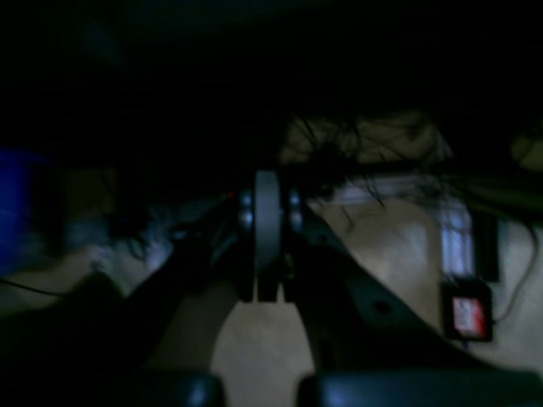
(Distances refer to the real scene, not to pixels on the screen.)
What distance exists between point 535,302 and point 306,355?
23.53 inches

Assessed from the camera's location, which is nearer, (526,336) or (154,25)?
(154,25)

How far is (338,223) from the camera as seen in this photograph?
2.803ft

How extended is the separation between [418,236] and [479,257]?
0.139 meters

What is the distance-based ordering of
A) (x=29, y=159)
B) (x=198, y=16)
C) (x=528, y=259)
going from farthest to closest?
(x=528, y=259)
(x=29, y=159)
(x=198, y=16)

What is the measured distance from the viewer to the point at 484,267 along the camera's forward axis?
692 mm

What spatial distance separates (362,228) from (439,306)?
0.268 meters

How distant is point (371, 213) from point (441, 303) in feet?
0.907

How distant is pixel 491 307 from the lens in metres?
0.699

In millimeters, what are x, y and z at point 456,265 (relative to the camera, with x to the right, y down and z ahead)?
(424, 142, 709)

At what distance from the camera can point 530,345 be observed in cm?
75.9

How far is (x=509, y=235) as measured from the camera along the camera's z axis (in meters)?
0.755

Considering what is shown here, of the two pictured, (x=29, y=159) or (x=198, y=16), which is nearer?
(x=198, y=16)

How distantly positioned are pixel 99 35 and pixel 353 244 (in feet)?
2.619

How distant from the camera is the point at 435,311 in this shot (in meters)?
0.800

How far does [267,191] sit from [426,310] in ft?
2.847

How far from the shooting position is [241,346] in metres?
0.950

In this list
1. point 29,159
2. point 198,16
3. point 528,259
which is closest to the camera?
point 198,16

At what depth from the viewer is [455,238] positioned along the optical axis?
2.298 feet

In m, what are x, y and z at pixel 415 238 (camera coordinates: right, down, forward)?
(0.367, 0.091, 0.792)

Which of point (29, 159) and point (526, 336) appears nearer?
point (29, 159)

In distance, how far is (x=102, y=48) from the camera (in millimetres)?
137

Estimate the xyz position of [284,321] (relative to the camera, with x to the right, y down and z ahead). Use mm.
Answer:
(39, 350, 909)
